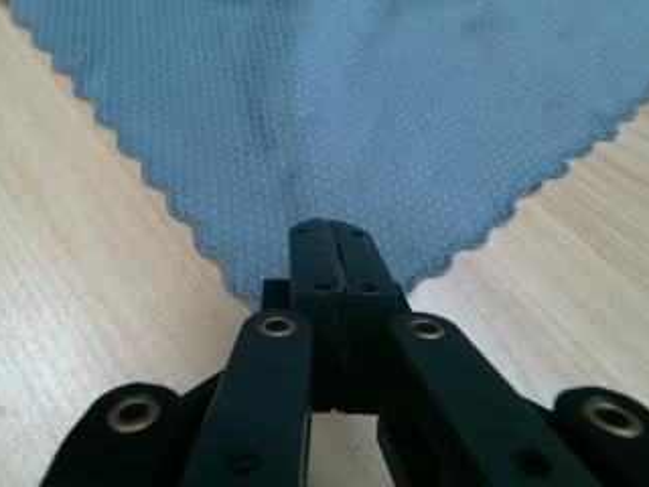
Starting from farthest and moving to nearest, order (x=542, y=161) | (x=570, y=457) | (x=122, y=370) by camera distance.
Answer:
(x=542, y=161)
(x=122, y=370)
(x=570, y=457)

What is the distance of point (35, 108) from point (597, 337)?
17.0 centimetres

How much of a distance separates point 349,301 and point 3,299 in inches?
3.37

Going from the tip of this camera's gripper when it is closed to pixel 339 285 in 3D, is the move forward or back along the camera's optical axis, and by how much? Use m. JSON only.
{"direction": "back", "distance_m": 0.033}

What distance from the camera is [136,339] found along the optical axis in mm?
101

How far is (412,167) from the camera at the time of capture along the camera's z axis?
0.135 m

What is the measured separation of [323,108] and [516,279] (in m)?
0.076

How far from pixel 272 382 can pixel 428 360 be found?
23 mm

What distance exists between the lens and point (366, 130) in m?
0.139

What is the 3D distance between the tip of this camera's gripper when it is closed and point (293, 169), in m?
0.034

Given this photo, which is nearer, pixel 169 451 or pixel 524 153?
pixel 169 451

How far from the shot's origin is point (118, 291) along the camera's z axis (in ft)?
0.346

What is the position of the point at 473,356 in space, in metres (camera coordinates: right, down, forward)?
(0.022, 0.016, 0.066)

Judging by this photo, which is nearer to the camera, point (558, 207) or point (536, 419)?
point (536, 419)

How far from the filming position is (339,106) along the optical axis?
0.465 ft

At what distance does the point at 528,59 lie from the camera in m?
0.165

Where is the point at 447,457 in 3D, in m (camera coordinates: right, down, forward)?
(0.015, 0.026, 0.054)

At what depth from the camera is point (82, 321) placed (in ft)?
0.331

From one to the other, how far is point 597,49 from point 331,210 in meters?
0.129

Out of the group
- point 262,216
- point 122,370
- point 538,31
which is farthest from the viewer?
point 538,31

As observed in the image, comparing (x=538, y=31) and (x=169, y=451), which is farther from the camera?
(x=538, y=31)

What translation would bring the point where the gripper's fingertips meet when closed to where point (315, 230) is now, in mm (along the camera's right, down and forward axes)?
(-2, -9, -14)

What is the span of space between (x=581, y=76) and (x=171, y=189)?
0.488ft

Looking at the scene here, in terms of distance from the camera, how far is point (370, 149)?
13.6cm

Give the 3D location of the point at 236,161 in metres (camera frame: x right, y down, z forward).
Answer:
(-0.026, -0.024, 0.128)

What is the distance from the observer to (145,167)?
12.2cm

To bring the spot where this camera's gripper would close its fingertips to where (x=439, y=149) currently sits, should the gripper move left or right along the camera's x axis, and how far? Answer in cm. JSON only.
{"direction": "right", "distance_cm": 3.5}
